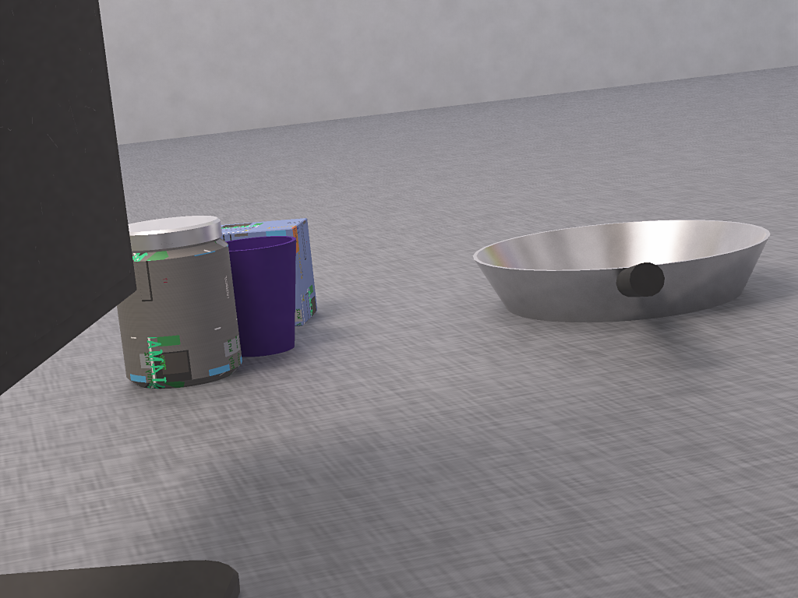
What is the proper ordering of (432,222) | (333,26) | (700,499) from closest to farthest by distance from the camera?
(700,499) < (432,222) < (333,26)

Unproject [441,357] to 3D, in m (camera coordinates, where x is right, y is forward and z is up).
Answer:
(0.031, 1.081, -0.042)

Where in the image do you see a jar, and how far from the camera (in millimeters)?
(179, 305), 1054 millimeters

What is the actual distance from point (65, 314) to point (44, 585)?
0.418ft

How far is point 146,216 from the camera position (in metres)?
2.216

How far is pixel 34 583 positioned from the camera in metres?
0.667

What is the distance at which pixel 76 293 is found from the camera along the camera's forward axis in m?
0.728

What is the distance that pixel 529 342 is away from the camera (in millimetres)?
1103

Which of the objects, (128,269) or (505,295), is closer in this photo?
(128,269)

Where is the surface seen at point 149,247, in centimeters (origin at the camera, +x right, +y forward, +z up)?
(-17.4, 105.0, 3.6)

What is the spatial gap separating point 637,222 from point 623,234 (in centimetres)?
1.7

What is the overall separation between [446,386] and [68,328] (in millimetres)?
343

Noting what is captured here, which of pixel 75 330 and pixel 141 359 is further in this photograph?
pixel 141 359

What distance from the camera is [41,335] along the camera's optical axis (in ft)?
2.193

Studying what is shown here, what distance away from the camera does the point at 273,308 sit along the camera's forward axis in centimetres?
114.1

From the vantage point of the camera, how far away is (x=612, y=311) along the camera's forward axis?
113.8cm

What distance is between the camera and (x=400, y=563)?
0.675 metres

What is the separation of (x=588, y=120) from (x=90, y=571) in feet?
8.700
